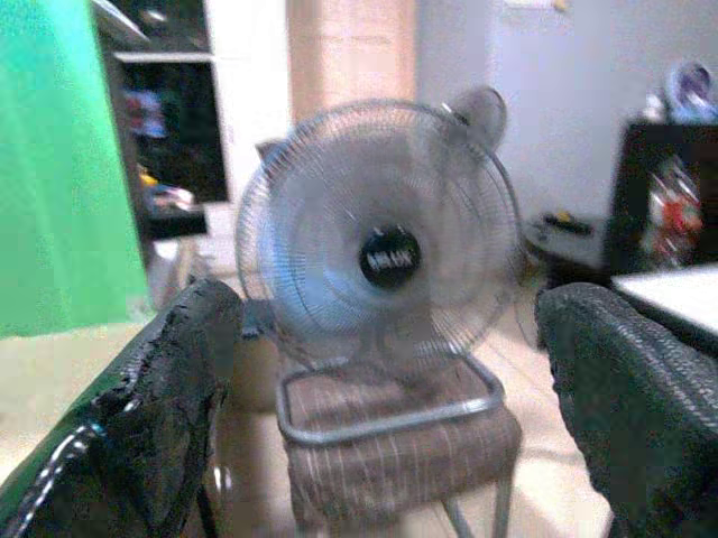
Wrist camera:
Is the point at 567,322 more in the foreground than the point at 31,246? yes
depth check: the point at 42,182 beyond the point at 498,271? no
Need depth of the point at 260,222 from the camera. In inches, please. 26.0in
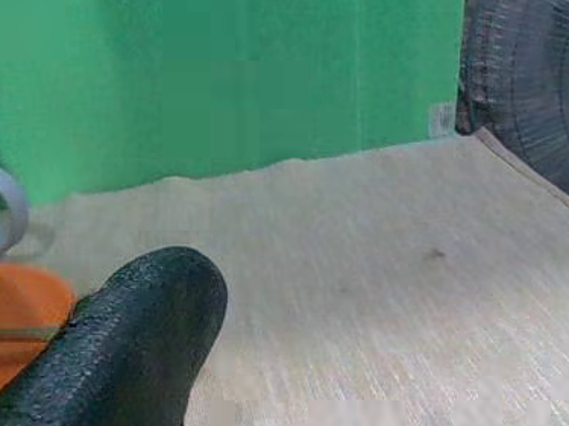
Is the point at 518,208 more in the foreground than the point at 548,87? yes
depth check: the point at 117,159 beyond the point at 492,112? no
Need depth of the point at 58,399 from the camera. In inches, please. 2.5in
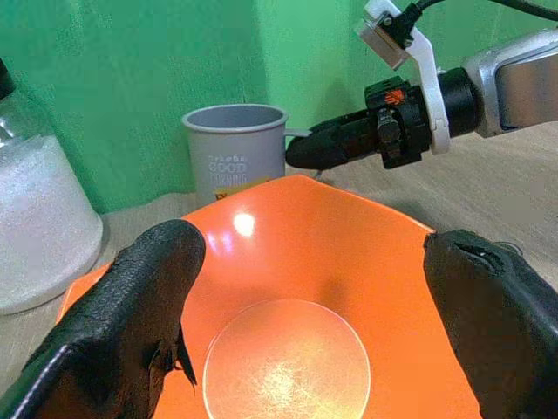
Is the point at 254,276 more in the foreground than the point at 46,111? yes
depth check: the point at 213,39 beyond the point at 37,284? yes
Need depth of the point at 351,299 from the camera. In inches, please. 8.3in
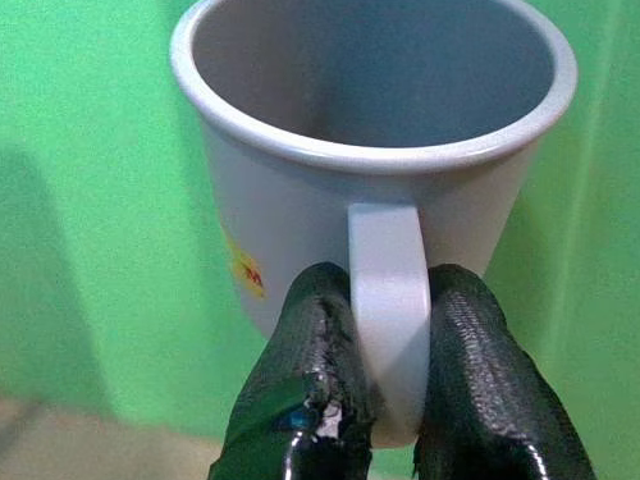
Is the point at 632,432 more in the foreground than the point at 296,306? no
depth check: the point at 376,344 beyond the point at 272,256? no
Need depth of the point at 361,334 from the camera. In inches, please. 2.9in
